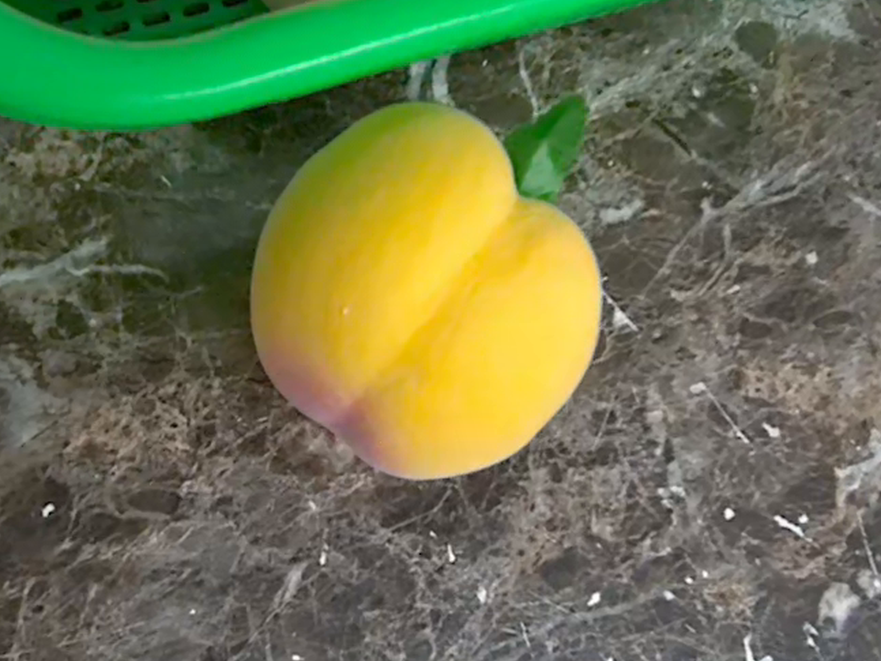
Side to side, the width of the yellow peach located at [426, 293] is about 7.7 cm.
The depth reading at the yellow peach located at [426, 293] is 19.3 cm.
